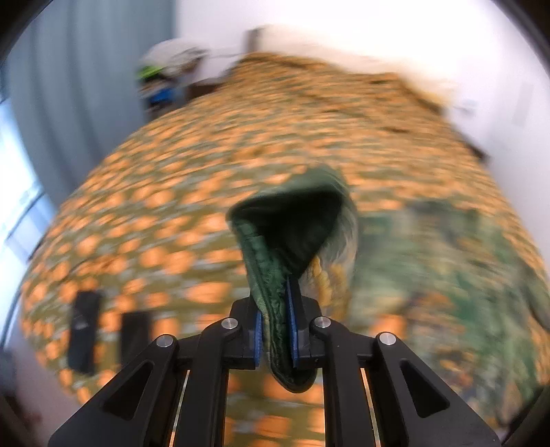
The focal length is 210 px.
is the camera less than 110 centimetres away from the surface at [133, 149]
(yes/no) Yes.
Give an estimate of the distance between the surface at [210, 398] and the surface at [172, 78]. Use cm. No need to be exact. 203 centimetres.
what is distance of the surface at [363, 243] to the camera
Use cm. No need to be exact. 35 centimetres.
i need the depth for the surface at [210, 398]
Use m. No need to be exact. 0.04 metres.
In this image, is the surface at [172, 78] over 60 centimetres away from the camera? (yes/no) Yes.
